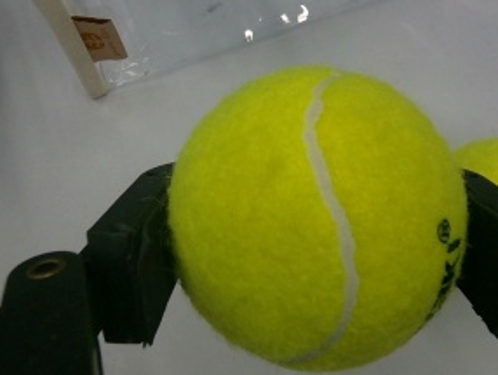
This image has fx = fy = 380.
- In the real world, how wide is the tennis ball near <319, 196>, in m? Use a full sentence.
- The estimated width of the tennis ball near <319, 196> is 0.056 metres.
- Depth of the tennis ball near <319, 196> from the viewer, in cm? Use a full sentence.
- The tennis ball near <319, 196> sits 6.2 centimetres from the camera.
